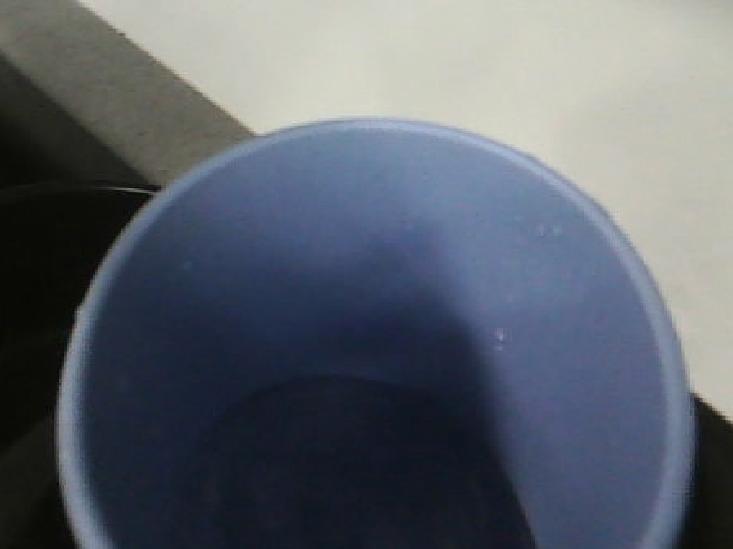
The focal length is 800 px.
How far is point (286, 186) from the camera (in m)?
0.12
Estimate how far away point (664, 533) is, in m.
0.08
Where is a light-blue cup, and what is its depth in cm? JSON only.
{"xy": [387, 256], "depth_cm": 13.4}
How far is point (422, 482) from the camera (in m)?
0.15
